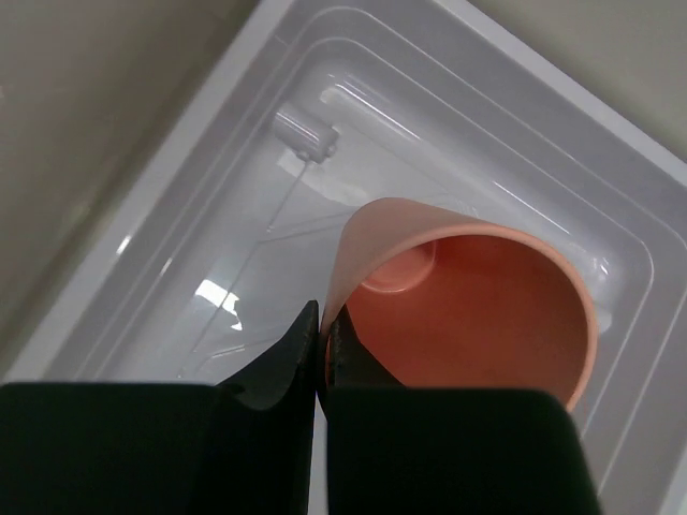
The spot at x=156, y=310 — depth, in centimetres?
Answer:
31.3 cm from the camera.
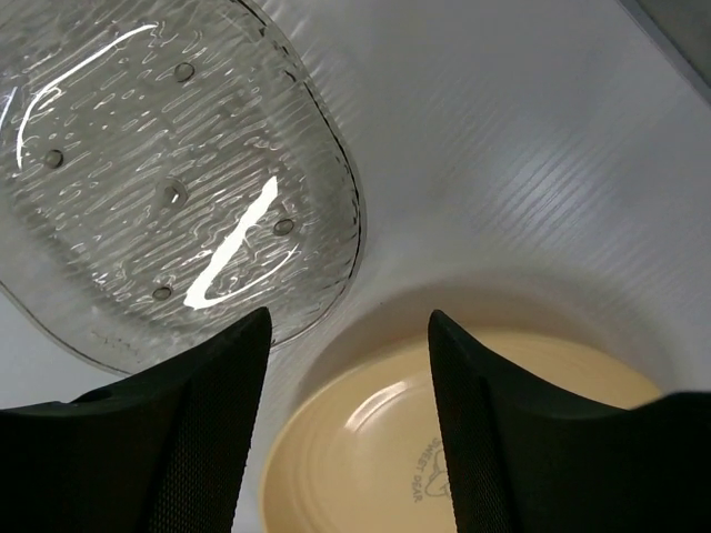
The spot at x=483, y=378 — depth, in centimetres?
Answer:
8.7 cm from the camera.
